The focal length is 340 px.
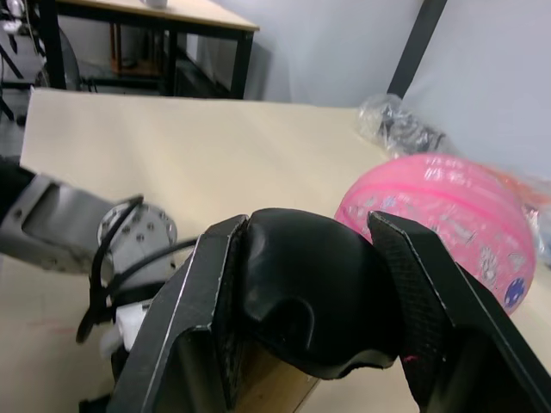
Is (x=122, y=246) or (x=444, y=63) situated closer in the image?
(x=122, y=246)

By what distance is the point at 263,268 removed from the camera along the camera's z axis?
71 mm

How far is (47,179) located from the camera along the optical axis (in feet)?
0.791

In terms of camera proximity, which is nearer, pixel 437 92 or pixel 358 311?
pixel 358 311

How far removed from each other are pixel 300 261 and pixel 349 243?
1.5 cm

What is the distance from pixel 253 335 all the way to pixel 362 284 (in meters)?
0.025

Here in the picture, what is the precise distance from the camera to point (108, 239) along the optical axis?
22.9cm

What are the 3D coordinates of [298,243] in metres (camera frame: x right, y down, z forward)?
(0.005, 0.009, 0.076)

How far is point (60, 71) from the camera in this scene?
4.115 ft

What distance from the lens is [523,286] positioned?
263 millimetres

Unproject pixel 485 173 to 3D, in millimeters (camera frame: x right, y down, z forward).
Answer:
(175, -25, 282)

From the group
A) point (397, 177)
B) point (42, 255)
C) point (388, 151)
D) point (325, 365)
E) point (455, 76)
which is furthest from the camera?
point (455, 76)

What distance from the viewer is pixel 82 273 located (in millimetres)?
250

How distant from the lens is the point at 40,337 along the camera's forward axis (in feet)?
0.842

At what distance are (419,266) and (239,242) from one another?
0.129 feet

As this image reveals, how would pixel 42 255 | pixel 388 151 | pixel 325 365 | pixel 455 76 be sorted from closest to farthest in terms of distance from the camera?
1. pixel 325 365
2. pixel 42 255
3. pixel 388 151
4. pixel 455 76

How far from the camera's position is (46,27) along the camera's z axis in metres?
1.143

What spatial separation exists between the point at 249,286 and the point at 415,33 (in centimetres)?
111.4

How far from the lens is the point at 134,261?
229mm

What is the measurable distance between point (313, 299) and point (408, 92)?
107.0cm

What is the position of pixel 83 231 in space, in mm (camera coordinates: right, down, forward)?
(-136, 19, 238)

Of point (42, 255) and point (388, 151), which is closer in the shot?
point (42, 255)
